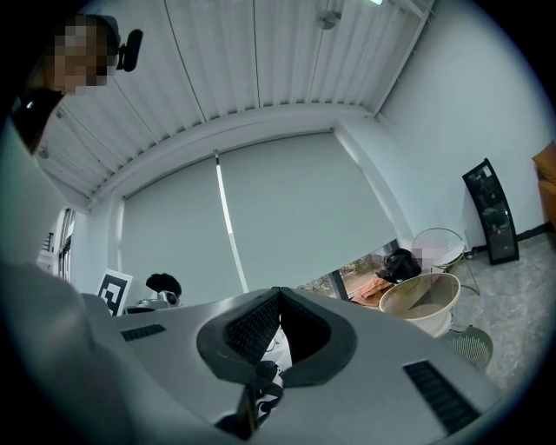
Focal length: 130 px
i need the depth for pixel (377, 276)
Answer in a sentence.
The camera sees pixel (377, 276) at a depth of 111.0 cm.

depth of pixel (393, 181) relative to pixel (392, 278), how much more
Answer in a sentence.
From the viewpoint, pixel (393, 181) is farther than pixel (392, 278) by approximately 18.9 cm.

Depth reading at pixel (201, 251)? Answer in a sentence.
Pixel (201, 251) is at a depth of 116.7 cm.

Please tell me the depth of pixel (291, 163) as seen from the camera. Answer in a sentence.
Relative to the camera, pixel (291, 163) sits at a depth of 151.4 cm.

I need to know if pixel (310, 132) is closer than 370 cm to the camera.
Yes

Distance of pixel (205, 267) from the lens? Answer in a sentence.
In camera coordinates, pixel (205, 267) has a depth of 112.4 cm.

